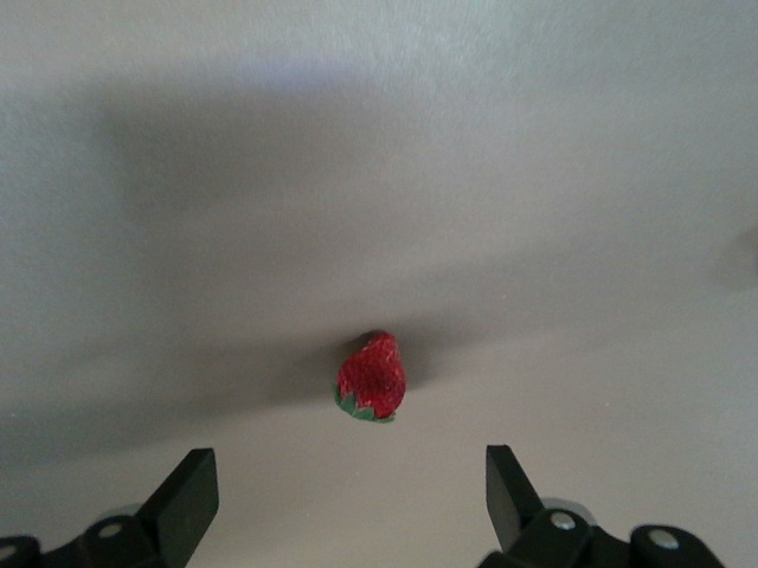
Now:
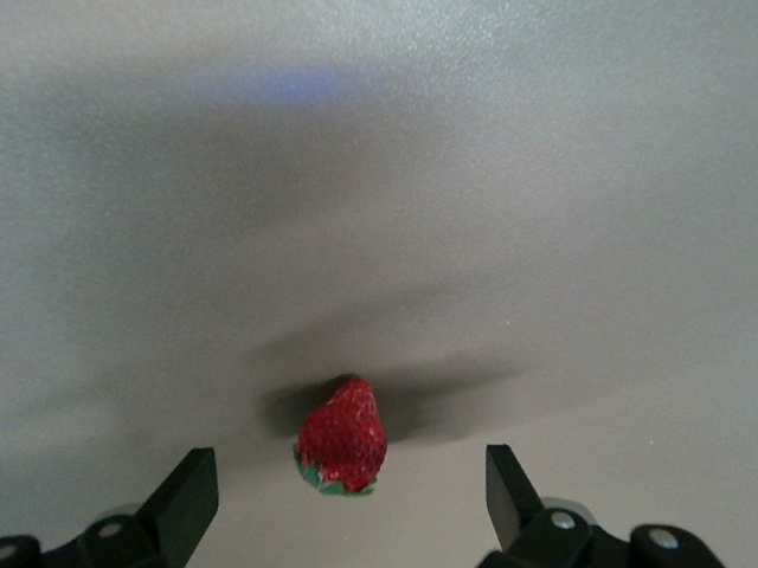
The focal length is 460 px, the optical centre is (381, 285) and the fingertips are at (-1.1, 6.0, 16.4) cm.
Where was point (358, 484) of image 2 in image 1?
[385, 411]
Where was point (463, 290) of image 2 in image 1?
[469, 267]
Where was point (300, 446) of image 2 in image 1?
[339, 382]
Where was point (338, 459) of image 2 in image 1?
[371, 391]
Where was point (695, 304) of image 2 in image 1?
[656, 288]
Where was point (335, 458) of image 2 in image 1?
[369, 390]
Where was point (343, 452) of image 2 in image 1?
[375, 386]
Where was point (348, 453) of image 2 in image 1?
[380, 387]
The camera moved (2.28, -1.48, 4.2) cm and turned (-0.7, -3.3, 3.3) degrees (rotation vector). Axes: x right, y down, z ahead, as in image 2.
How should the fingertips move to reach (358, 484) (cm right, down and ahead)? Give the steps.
Match in image 1: (385, 411)
Lens distortion: small
With the camera's turn undone = (385, 411) rotated by (0.7, 3.3, -3.3) degrees = (419, 404)
Parallax in y = 404 - 484 = -80 px
Pixels from centre = 404 - 285 = 119 px
Depth = (focal length × move down - pixels from centre × move ahead) / parallax = (460 × (-1.48) - 119 × 4.2) / (-80) = (-680.8 - 499.8) / (-80) = -1180.6 / (-80) = 14.8 cm
Right of the camera = (x - centre x) × depth / focal length = (358 - 381) × 14.8 / 460 = -0.7 cm
Down from the camera = (y - centre y) × depth / focal length = (484 - 285) × 14.8 / 460 = 6.4 cm
From the fingertips = (right, down, depth) - fingertips = (-0.7, 6.4, 14.8) - (-1.1, 6.0, 16.4) = (0.4, 0.4, -1.6) cm
If I closed now, would that point be between the fingertips? yes
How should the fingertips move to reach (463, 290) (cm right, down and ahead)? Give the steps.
Match in image 1: (469, 267)
Lens distortion: small
With the camera's turn undone = (469, 267) rotated by (0.7, 3.3, -3.3) degrees = (495, 255)
Parallax in y = 255 - 290 = -35 px
Pixels from centre = 255 - 285 = -30 px
Depth = (focal length × move down - pixels from centre × move ahead) / parallax = (460 × (-1.48) - (-30) × 4.2) / (-35) = (-680.8 - (-126)) / (-35) = -554.8 / (-35) = 15.9 cm
Right of the camera = (x - centre x) × depth / focal length = (463 - 381) × 15.9 / 460 = 2.8 cm
Down from the camera = (y - centre y) × depth / focal length = (290 - 285) × 15.9 / 460 = 0.2 cm
From the fingertips = (right, down, depth) - fingertips = (2.8, 0.2, 15.9) - (-1.1, 6.0, 16.4) = (3.9, -5.8, -0.5) cm
If I closed now, would that point be between the fingertips? no
